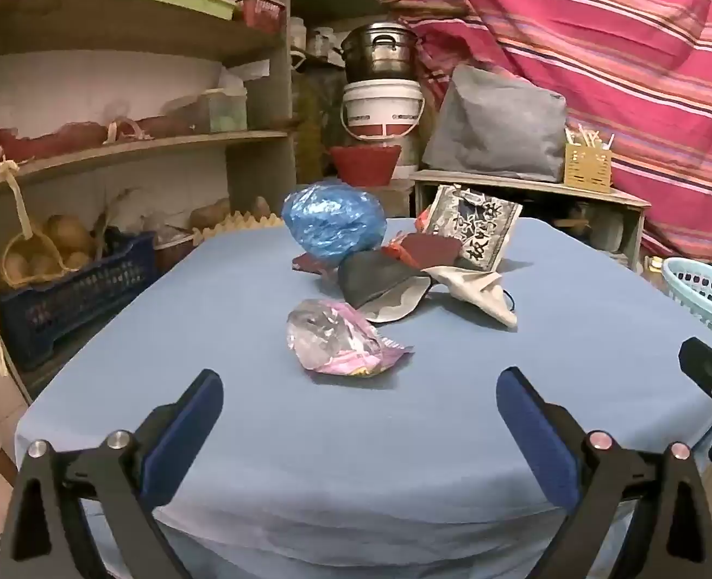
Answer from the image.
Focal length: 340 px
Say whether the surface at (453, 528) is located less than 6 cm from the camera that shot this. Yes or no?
No

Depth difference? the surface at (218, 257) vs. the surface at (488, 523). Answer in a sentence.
The surface at (218, 257) is farther from the camera than the surface at (488, 523) by 38.5 cm.

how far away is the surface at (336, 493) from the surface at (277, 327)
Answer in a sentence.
The 3D distance between the surface at (277, 327) and the surface at (336, 493) comes to 18.7 cm.

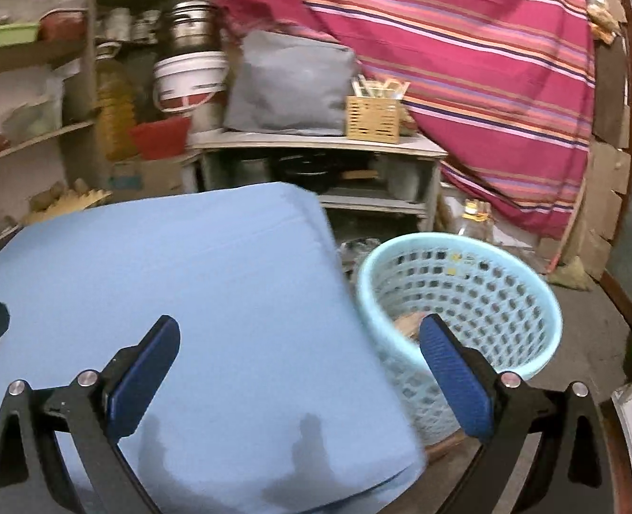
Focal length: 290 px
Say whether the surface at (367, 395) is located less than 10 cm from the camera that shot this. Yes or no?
No

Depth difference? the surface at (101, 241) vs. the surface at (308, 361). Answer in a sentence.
The surface at (101, 241) is farther from the camera than the surface at (308, 361) by 17.0 cm.

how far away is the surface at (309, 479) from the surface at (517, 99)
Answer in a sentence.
The 3D distance between the surface at (517, 99) and the surface at (309, 479) comes to 135.8 cm.

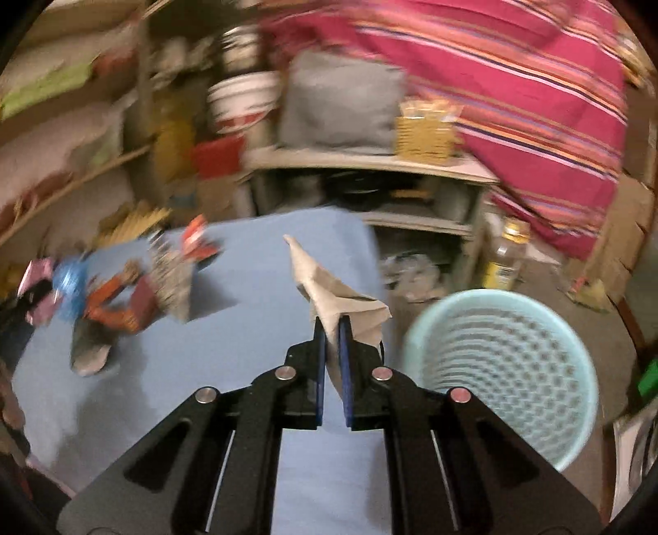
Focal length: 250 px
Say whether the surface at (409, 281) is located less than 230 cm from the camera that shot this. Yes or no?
Yes

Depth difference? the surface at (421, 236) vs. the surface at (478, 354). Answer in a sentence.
The surface at (421, 236) is farther from the camera than the surface at (478, 354) by 69.7 cm.

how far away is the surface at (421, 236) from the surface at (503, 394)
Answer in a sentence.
The 3D distance between the surface at (503, 394) and the surface at (421, 236) comes to 79.8 cm.

